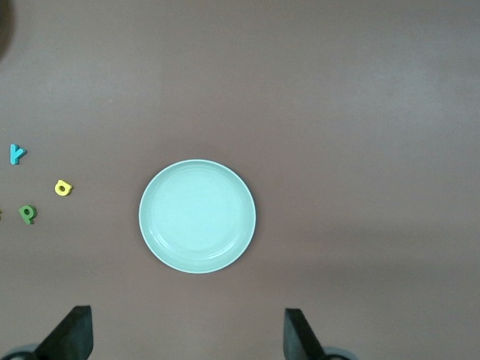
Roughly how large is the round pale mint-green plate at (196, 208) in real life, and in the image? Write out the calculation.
True span ~ 19.8 cm
Edge pixels: (139, 216), (255, 216)
Apparent span = 255 - 139 = 116 px
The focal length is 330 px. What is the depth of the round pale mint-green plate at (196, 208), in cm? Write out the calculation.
Depth = focal length * true span / apparent span = 330 * 19.8 / 116 = 56.3 cm
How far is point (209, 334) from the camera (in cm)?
61.7
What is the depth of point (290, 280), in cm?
59.4
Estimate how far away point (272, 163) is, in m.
0.56
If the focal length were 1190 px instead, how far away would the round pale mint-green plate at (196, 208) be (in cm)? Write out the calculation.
Depth = focal length * true span / apparent span = 1190 * 19.8 / 116 = 203.1 cm
